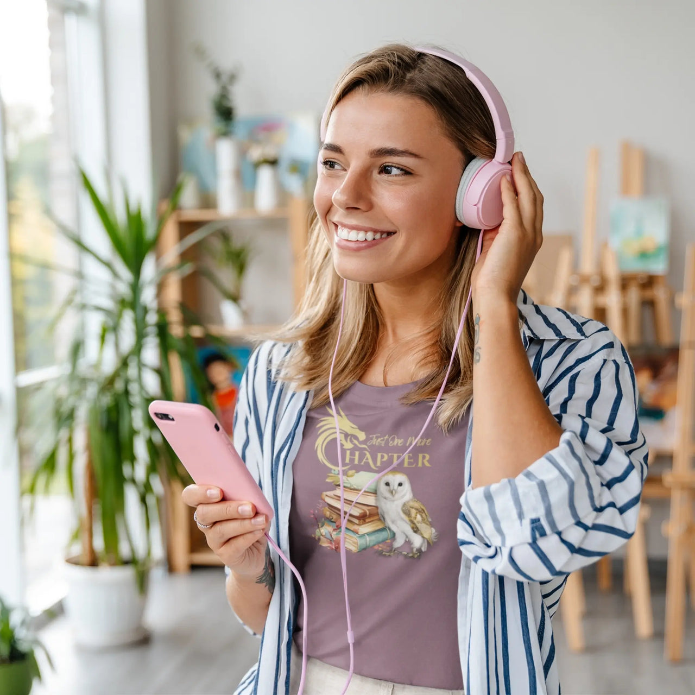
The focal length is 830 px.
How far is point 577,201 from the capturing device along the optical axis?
4180 mm

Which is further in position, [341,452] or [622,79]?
[622,79]

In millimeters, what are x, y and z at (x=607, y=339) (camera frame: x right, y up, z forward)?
(344, 11, 1099)

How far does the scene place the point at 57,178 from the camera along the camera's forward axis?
153 inches

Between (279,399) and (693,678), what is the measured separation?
247 centimetres

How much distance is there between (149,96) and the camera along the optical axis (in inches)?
161

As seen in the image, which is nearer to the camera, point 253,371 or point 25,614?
point 253,371

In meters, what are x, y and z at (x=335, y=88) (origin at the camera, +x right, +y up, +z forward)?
(-0.02, 0.37, 1.20)

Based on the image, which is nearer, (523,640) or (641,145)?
(523,640)

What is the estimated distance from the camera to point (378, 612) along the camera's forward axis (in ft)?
3.80

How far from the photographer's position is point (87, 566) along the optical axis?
130 inches

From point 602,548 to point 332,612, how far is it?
1.41 feet

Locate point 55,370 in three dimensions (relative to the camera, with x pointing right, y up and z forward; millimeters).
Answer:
(-1337, -103, 3805)

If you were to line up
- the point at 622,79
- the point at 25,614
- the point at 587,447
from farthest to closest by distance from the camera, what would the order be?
1. the point at 622,79
2. the point at 25,614
3. the point at 587,447

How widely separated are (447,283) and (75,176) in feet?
10.6

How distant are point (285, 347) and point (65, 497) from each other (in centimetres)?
290

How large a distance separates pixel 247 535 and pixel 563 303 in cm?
282

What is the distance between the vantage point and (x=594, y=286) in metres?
3.62

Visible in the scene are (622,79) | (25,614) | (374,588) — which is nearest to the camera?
(374,588)

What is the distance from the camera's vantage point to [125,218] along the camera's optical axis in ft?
11.4

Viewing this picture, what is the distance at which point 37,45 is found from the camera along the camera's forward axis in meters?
3.72

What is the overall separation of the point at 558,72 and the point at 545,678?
11.6 feet

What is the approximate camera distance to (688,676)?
9.99ft
